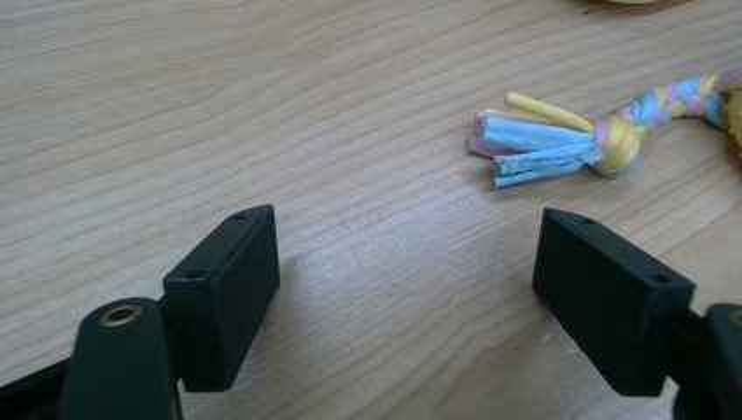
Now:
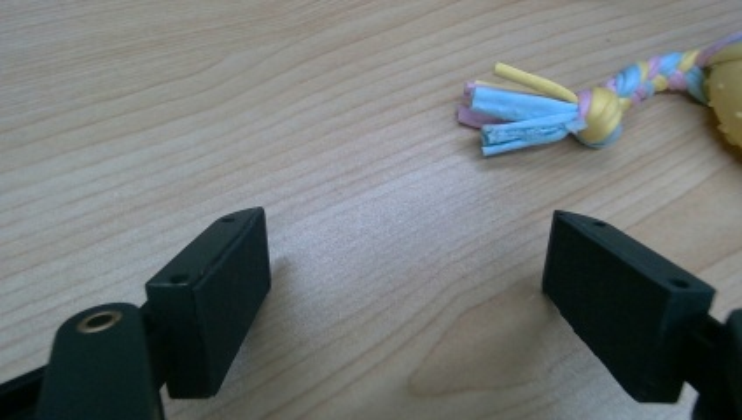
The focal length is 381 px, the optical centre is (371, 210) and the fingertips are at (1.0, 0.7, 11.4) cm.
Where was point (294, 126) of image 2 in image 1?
[300, 156]
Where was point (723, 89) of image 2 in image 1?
out of view
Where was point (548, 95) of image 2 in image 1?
[562, 125]
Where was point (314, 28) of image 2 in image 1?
[319, 54]
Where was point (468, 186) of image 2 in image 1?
[479, 218]
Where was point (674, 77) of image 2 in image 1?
[692, 103]
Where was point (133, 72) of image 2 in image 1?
[137, 100]
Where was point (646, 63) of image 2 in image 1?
[663, 90]
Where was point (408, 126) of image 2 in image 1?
[417, 155]
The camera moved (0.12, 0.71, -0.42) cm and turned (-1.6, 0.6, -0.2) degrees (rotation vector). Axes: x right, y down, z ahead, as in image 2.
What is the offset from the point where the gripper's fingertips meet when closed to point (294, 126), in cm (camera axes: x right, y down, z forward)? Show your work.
Match in image 1: (300, 156)
Lens distortion: small
Without the rotation = (300, 156) rotated by (1.6, -0.6, 0.2) degrees = (296, 145)
Disparity in y = 145 - 126 = 19 px
Pixels from centre = 145 - 210 = -65 px
Depth = (focal length × move down - pixels from centre × move ahead) / disparity = (381 × 0.71 - (-65) × (-0.42)) / 19 = (270.51 - 27.3) / 19 = 243.21 / 19 = 12.8 cm
Right of the camera = (x - centre x) × depth / focal length = (294 - 371) × 12.8 / 381 = -2.6 cm
Down from the camera = (y - centre y) × depth / focal length = (126 - 210) × 12.8 / 381 = -2.8 cm
From the fingertips = (right, down, depth) - fingertips = (-2.6, -2.8, 12.8) - (1.0, 0.7, 11.4) = (-3.6, -3.5, 1.4) cm
If I closed now, would that point be between the fingertips? no
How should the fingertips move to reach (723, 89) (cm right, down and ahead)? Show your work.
Match in image 1: out of view, so can't triangulate
Depth by eye ≈ 12.4 cm
Right of the camera ≈ 11.6 cm
Down from the camera ≈ -4.0 cm
From the fingertips = (right, down, depth) - fingertips = (11.6, -4.0, 12.4) - (1.0, 0.7, 11.4) = (10.6, -4.7, 1.0) cm
If I closed now, would that point be between the fingertips? no
